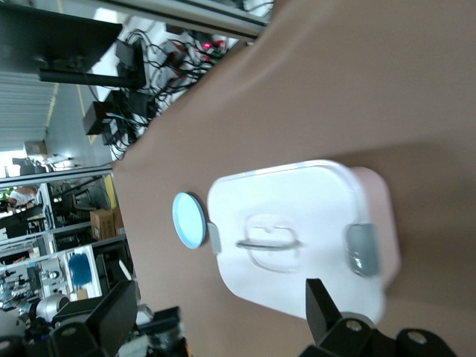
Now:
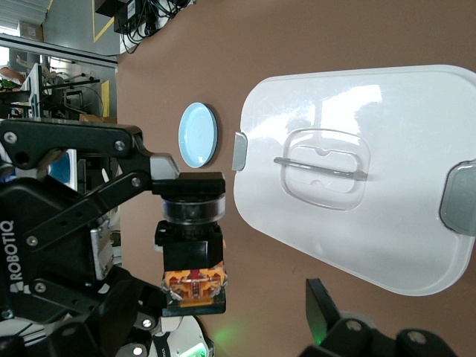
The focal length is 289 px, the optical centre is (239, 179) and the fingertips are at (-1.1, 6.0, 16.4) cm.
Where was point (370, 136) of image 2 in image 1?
[292, 214]
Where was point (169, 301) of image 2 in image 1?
out of view
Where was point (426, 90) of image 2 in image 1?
[312, 179]
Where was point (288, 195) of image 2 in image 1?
[256, 267]
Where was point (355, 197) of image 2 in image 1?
[298, 260]
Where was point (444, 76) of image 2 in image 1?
[318, 169]
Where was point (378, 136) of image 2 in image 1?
[298, 214]
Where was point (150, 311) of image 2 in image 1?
out of view
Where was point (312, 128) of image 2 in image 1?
[258, 213]
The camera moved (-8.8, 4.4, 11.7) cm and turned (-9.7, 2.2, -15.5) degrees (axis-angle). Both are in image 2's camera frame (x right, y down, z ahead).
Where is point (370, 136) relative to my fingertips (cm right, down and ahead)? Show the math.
In image 1: (292, 214)
Lens distortion: small
Without the rotation = (292, 214) rotated by (9.7, -2.2, 15.5) degrees = (276, 177)
Parallax in x = 276 - 370 = -94 px
Pixels from centre = 276 - 239 = 37 px
Depth = (focal length × move right - pixels from centre × move ahead) / parallax = (289 × (-8.8) - 37 × 11.7) / (-94) = (-2543.2 - 432.9) / (-94) = -2976.1 / (-94) = 31.7 cm
Right of the camera = (x - centre x) × depth / focal length = (370 - 239) × 31.7 / 289 = 14.4 cm
Down from the camera = (y - centre y) × depth / focal length = (136 - 179) × 31.7 / 289 = -4.7 cm
Offset = (right, down, depth) - fingertips = (14.4, -4.7, 31.7) - (-1.1, 6.0, 16.4) = (15.5, -10.7, 15.3) cm
If I closed now, would that point be between the fingertips? no
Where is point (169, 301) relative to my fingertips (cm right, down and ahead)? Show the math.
In image 1: out of view, so can't triangulate
Depth ≈ 14.4 cm
Right of the camera = (x - centre x) × depth / focal length = (169 - 239) × 14.4 / 289 = -3.5 cm
Down from the camera = (y - centre y) × depth / focal length = (301 - 179) × 14.4 / 289 = 6.1 cm
Offset = (right, down, depth) - fingertips = (-3.5, 6.1, 14.4) - (-1.1, 6.0, 16.4) = (-2.4, 0.1, -2.0) cm
If I closed now, would that point be between the fingertips? maybe
